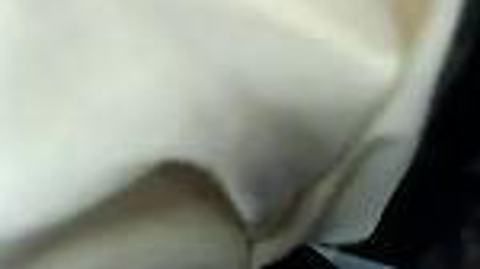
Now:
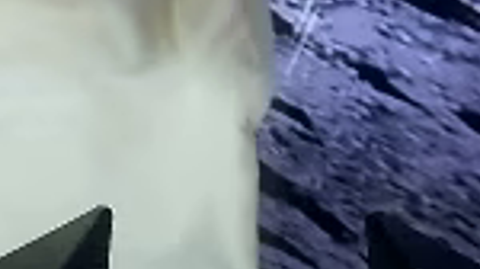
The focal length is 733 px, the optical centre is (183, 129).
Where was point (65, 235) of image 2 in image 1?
on the gripper
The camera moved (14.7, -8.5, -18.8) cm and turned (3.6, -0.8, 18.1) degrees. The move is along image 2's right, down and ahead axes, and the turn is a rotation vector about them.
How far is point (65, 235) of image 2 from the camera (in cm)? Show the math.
Same point in image 1: it moves with the camera, so can't triangulate
Depth ≈ 15.3 cm
